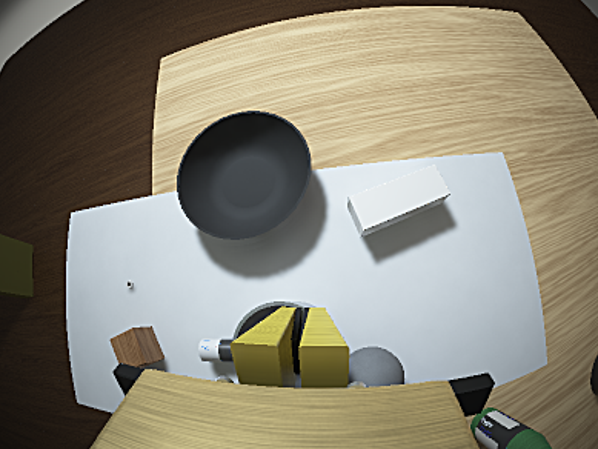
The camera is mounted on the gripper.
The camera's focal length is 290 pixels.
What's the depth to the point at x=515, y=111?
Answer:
The point at x=515, y=111 sits about 34.7 centimeters away.
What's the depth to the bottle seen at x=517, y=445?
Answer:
The bottle seen at x=517, y=445 sits about 15.7 centimeters away.
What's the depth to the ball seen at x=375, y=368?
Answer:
The ball seen at x=375, y=368 sits about 23.0 centimeters away.
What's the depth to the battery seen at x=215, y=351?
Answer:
The battery seen at x=215, y=351 sits about 28.3 centimeters away.
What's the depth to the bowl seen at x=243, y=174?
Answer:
The bowl seen at x=243, y=174 sits about 35.7 centimeters away.
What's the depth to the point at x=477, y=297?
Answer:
The point at x=477, y=297 sits about 28.9 centimeters away.
